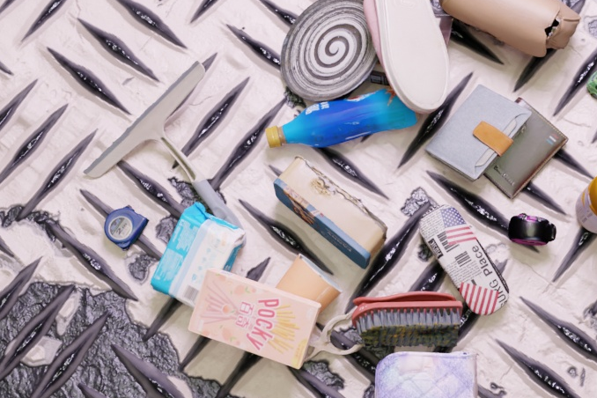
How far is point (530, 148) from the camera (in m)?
1.15
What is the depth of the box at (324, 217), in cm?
111.7
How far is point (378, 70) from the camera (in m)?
1.17
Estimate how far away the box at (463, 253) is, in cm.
111.3
